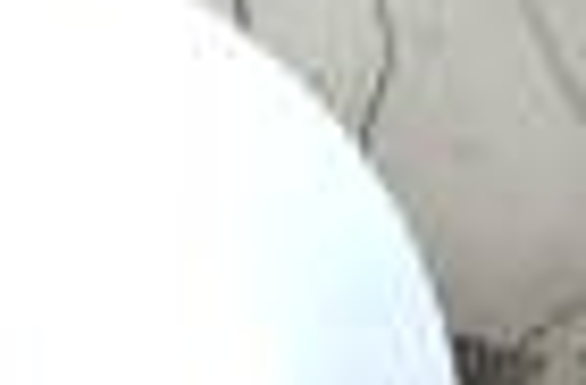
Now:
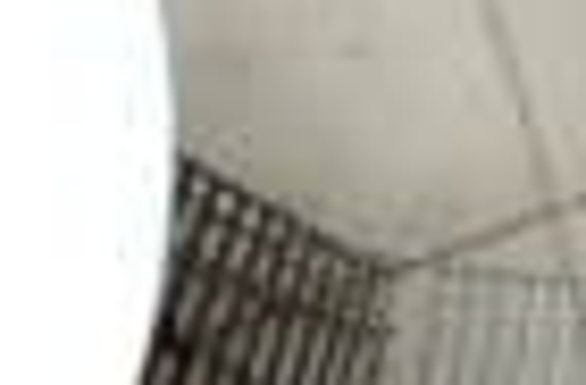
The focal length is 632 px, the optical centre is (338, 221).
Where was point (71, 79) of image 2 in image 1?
[392, 348]
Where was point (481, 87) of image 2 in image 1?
[571, 156]
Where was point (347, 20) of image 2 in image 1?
[446, 120]
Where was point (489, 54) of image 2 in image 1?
[573, 122]
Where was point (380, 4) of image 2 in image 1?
[472, 97]
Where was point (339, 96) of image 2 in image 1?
[452, 193]
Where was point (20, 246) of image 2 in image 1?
out of view
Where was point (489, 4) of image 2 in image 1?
[564, 73]
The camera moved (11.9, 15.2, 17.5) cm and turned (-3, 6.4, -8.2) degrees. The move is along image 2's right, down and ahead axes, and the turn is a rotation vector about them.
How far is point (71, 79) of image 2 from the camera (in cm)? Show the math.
Match in image 1: (392, 348)
Lens distortion: too large to triangulate
Depth ≈ 32.1 cm
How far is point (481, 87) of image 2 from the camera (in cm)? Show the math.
Match in image 1: (571, 156)
Lens distortion: too large to triangulate
Depth ≈ 159.1 cm
